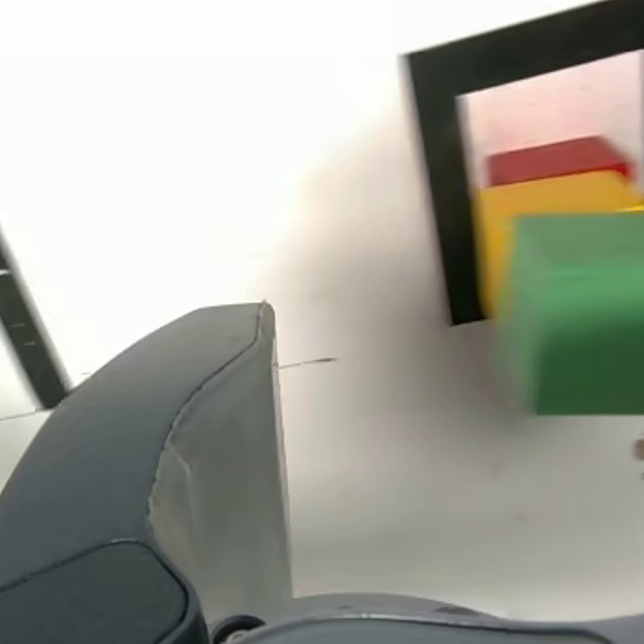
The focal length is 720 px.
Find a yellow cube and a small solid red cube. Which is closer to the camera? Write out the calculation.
Yellow cube: pixel (580, 192), depth ≈ 21.1 cm
Small solid red cube: pixel (589, 154), depth ≈ 23.8 cm
Comparison: 21.1 < 23.8
Closer to the camera: yellow cube
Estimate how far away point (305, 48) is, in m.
0.251
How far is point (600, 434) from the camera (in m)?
0.314
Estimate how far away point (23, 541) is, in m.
0.076
